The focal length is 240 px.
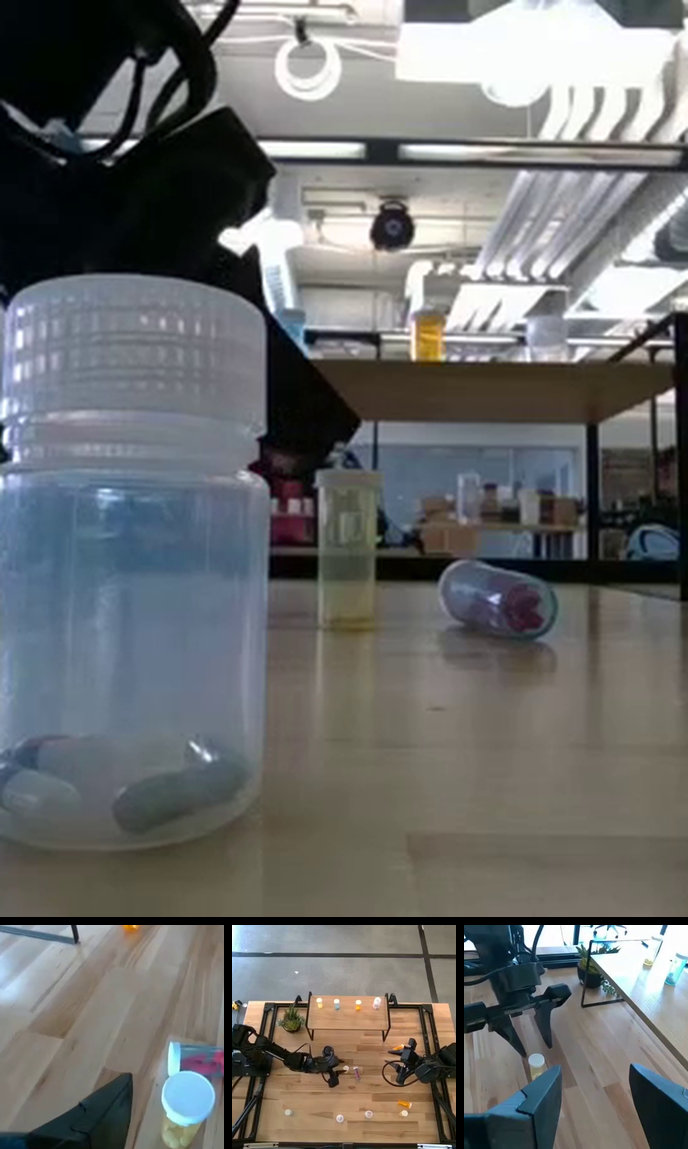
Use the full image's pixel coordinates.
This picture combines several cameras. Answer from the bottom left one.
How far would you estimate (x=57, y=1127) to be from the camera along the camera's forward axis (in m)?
0.064

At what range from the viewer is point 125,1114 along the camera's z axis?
0.088 m

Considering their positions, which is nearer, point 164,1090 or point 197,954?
point 164,1090

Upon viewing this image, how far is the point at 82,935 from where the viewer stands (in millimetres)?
346

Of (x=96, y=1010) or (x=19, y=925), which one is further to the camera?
(x=19, y=925)

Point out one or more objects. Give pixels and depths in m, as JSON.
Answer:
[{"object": "pink-filled bottle", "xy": [212, 1061], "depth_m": 0.175}, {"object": "yellow medicine bottle", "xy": [184, 1108], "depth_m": 0.111}]

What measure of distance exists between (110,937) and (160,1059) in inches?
8.22

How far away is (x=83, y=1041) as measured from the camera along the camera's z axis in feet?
0.741

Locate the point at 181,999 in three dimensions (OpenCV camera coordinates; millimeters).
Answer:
(73, -40, 248)

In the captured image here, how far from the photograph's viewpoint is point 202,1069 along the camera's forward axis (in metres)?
0.177

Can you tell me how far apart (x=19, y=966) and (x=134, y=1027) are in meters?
0.165

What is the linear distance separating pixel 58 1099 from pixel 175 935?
0.265 m

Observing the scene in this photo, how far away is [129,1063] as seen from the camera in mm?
205

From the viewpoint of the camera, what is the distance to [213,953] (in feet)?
0.974

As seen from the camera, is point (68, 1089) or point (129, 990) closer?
point (68, 1089)

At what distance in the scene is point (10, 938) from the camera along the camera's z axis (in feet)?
1.157

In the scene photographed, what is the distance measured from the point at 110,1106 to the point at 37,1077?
14.7cm

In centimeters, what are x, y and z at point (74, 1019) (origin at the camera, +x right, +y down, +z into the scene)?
(-3.4, -1.7, 24.5)
